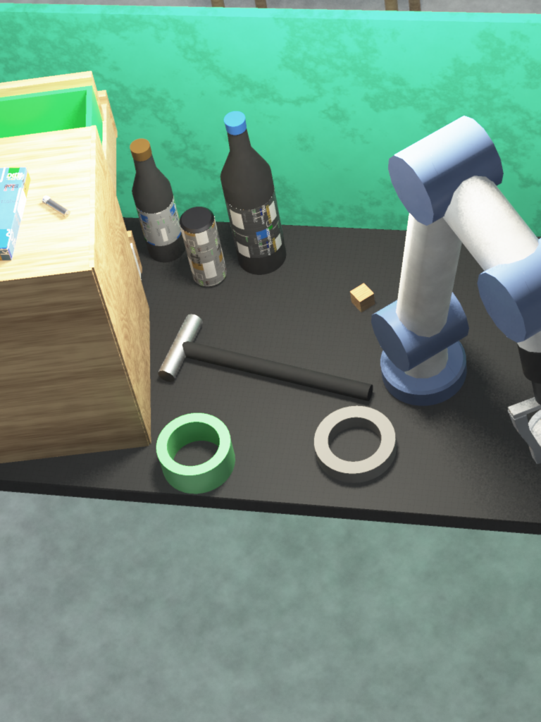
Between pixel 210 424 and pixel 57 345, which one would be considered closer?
pixel 57 345

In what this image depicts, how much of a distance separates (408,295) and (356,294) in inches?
11.65

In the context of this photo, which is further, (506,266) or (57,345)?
(57,345)

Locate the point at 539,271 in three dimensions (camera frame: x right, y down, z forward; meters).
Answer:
(0.309, -0.103, 1.976)

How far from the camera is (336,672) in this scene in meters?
3.172

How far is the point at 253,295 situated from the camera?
2.631 meters

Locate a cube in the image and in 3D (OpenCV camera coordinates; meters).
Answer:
(362, 297), at (0.138, -0.094, 2.568)

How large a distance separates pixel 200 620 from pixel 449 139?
150.5 cm

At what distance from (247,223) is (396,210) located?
491mm

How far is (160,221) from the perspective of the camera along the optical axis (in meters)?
2.618

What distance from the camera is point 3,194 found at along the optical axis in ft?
7.335

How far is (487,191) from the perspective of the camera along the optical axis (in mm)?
2012

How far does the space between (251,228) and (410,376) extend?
336mm

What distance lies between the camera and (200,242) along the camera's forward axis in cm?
256.4

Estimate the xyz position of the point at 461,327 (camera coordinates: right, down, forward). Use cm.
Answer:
(26.5, -4.7, 238.9)

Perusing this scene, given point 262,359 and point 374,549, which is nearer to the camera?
point 262,359

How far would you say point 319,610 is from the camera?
3254 mm

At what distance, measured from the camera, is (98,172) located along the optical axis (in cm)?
229.9
